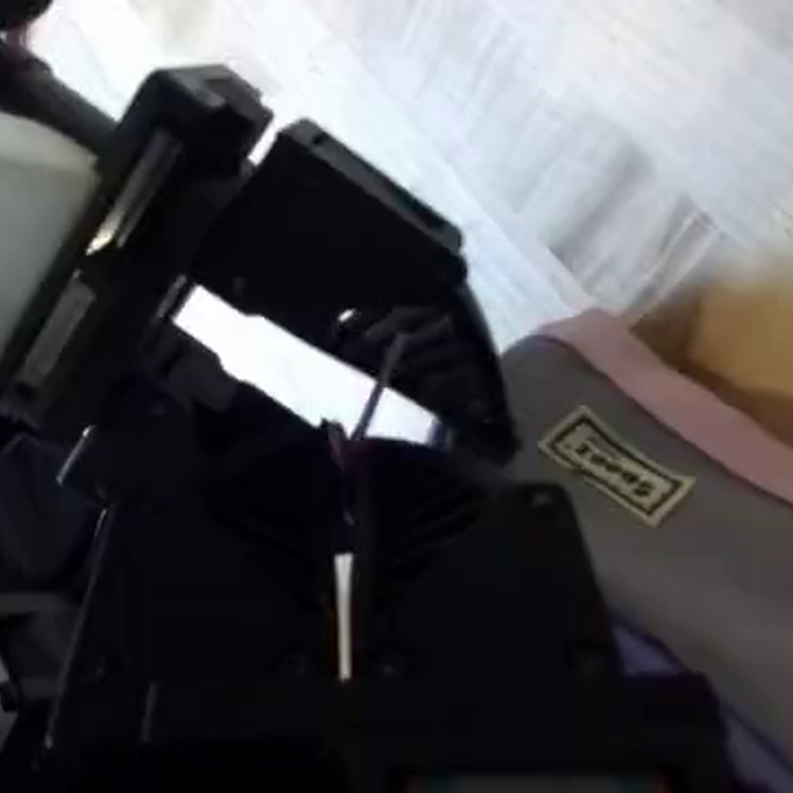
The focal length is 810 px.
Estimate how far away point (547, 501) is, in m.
0.14
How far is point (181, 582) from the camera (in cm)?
12.6
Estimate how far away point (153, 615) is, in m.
0.12
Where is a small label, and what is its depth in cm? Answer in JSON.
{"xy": [582, 443], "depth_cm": 22.9}
